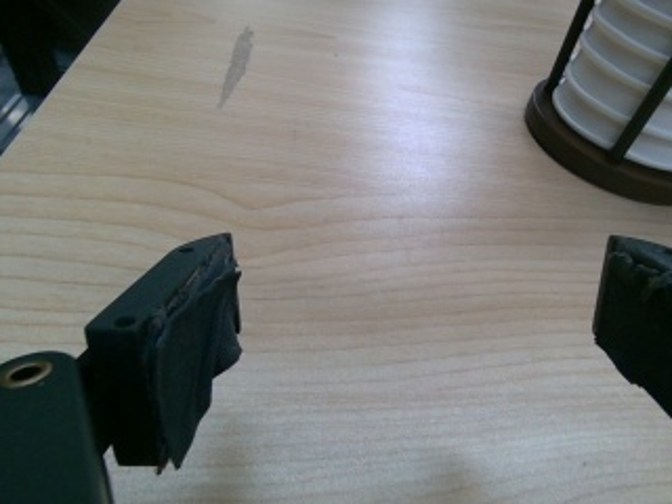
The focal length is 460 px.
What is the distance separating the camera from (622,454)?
0.121 meters

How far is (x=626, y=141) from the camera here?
19.6cm

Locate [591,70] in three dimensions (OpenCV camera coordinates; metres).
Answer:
(0.120, -0.086, 0.205)

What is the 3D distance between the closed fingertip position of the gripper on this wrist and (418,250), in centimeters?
5.6

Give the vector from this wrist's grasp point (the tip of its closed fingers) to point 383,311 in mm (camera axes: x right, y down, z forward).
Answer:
(-3, 12, 34)

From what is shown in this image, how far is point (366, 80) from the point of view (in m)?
0.253

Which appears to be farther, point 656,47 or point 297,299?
point 656,47

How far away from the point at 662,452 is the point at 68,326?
0.172 meters

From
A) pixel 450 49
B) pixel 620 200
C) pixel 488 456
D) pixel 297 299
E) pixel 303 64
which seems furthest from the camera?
pixel 450 49

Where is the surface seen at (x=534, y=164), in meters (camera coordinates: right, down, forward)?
(0.098, -0.043, 0.217)

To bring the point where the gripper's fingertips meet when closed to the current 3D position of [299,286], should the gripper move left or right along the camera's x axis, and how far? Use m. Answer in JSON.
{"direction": "left", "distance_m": 0.030}

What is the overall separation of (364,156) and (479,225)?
0.060 metres

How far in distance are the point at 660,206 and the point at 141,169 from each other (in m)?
0.231

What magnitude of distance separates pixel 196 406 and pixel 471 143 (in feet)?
0.614

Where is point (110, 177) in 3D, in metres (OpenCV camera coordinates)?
(-0.083, -0.028, 0.174)

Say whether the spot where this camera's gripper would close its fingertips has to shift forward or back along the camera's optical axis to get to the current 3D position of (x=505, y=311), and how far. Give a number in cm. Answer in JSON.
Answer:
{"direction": "forward", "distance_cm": 3.9}

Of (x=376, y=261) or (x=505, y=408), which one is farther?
(x=376, y=261)

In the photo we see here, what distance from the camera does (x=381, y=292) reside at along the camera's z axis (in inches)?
5.97

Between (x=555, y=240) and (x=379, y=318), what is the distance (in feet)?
0.290

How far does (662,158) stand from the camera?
19.7 centimetres

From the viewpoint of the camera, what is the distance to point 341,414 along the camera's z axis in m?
0.122

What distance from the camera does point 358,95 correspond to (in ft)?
0.790

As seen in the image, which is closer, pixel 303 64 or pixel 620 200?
pixel 620 200

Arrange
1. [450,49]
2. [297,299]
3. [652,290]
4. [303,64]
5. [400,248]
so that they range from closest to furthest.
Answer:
[652,290] < [297,299] < [400,248] < [303,64] < [450,49]

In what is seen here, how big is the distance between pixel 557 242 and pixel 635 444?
3.22 inches

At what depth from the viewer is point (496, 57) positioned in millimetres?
302

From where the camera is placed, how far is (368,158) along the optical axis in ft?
0.665
